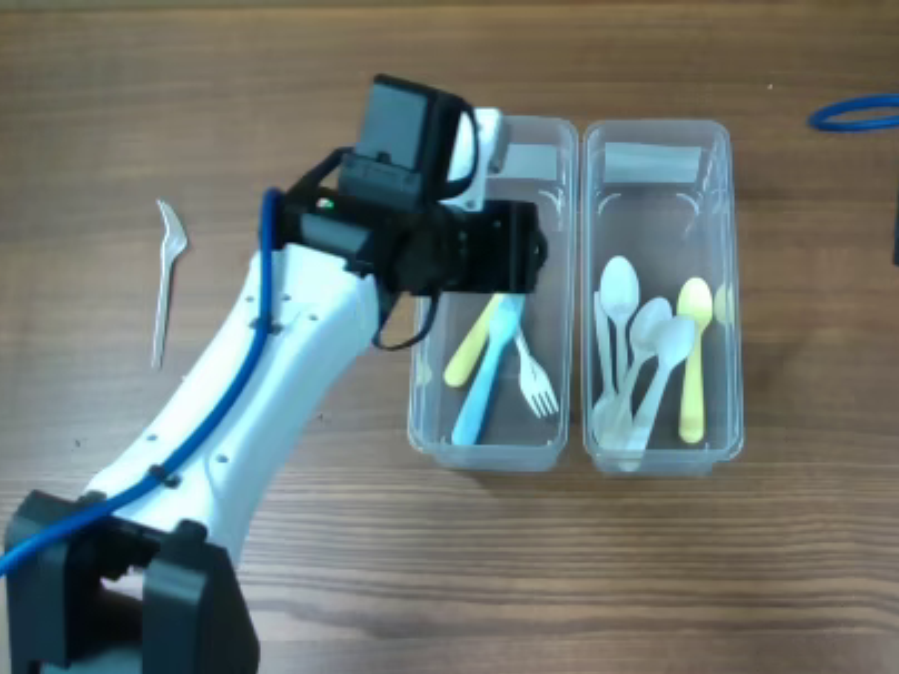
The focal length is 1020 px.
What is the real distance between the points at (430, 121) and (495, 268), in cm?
13.1
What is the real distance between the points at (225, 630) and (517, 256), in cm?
37.0
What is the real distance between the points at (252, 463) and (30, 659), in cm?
12.6
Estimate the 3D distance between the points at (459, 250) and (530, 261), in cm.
6.5
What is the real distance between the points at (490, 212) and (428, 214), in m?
0.07
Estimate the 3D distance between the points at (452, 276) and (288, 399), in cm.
22.7
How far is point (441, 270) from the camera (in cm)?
67.8
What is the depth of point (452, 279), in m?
0.71
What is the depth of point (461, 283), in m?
0.73
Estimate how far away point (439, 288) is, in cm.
73.4
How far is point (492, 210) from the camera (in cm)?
71.2
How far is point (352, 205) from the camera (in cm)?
56.2
